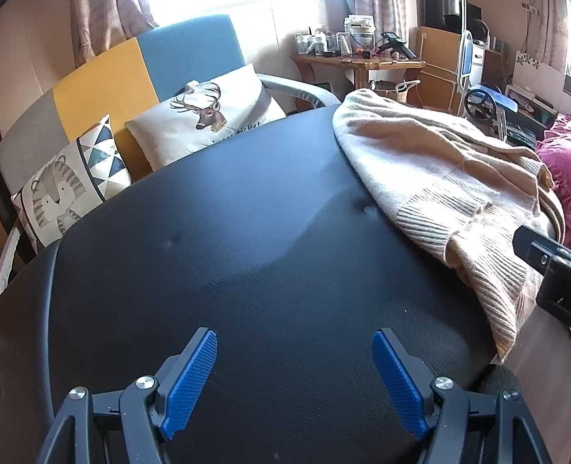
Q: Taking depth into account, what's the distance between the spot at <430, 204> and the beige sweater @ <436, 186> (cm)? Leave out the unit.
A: 4.8
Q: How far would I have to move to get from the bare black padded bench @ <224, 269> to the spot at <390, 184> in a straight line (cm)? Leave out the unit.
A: 23.1
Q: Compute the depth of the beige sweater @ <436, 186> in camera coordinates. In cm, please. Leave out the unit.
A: 29.4
